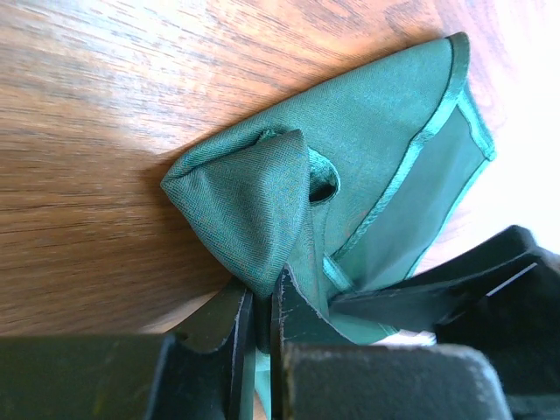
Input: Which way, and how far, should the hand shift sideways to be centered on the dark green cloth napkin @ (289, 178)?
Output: 0.9 centimetres to the right.
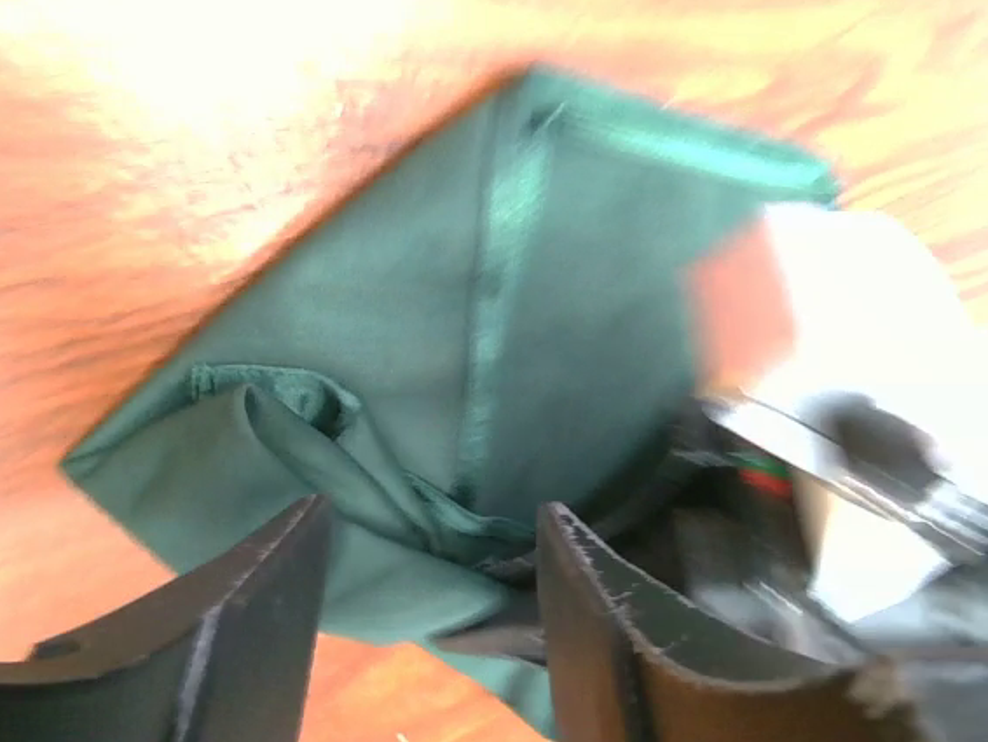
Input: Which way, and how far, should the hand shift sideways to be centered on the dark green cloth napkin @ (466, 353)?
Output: 0.8 centimetres to the right.
